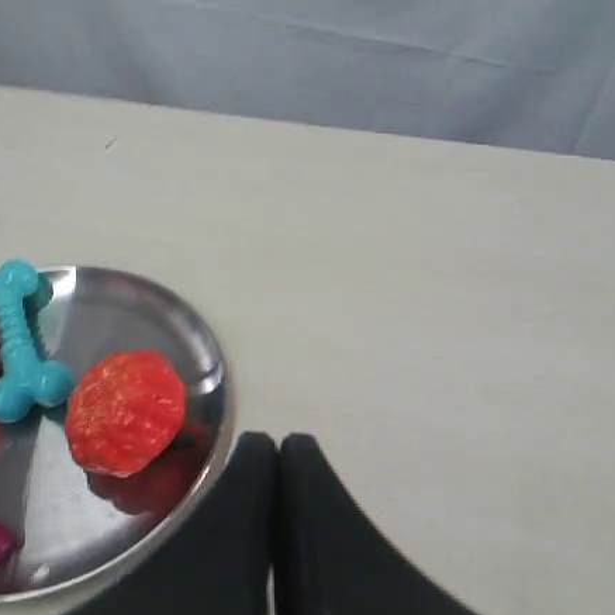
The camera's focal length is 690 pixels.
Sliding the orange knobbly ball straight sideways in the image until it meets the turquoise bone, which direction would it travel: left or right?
left
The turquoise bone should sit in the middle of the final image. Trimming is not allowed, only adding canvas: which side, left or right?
left
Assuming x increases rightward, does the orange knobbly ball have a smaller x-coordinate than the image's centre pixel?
yes
